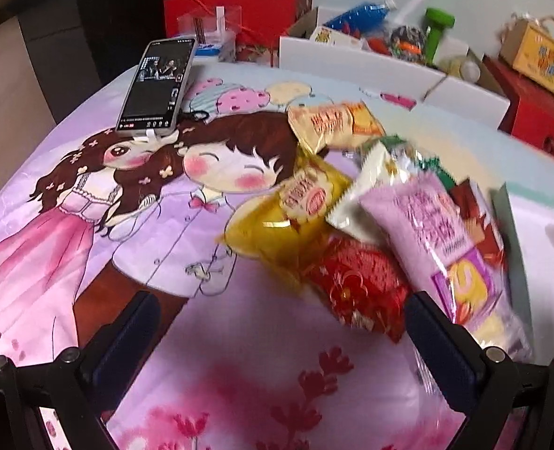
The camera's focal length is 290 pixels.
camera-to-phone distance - 29.9 centimeters.
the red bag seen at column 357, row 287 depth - 15.7 centimeters.
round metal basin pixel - Not in the image.
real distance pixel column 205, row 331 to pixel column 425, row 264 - 14.0 centimeters.
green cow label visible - False.
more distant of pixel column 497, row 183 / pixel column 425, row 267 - Pixel column 497, row 183.
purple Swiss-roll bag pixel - column 441, row 236
